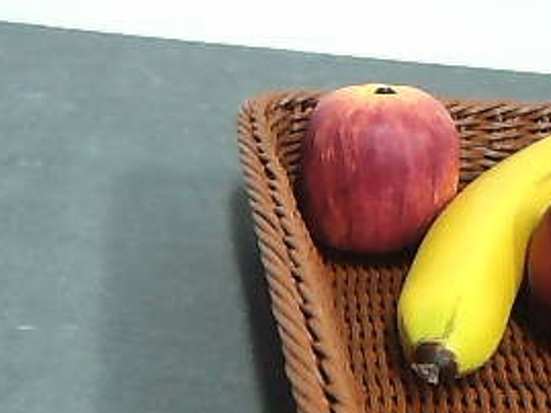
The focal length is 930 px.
In image coordinates where x increases rightward, what sign, positive or negative, does the horizontal displacement from the banana to the red apple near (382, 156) have?
Answer:
negative
Sweeping across the image from its right edge, which of the red apple or the banana would the gripper draw level with first?
Answer:
the banana
